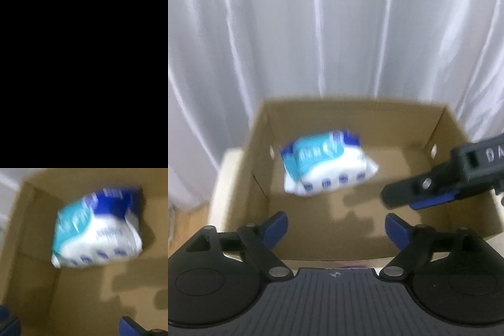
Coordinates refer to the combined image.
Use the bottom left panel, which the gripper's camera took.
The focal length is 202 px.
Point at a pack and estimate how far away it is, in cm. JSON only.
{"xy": [96, 230], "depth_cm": 20.5}
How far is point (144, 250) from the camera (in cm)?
21.9
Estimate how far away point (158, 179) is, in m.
0.18
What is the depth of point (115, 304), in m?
0.23
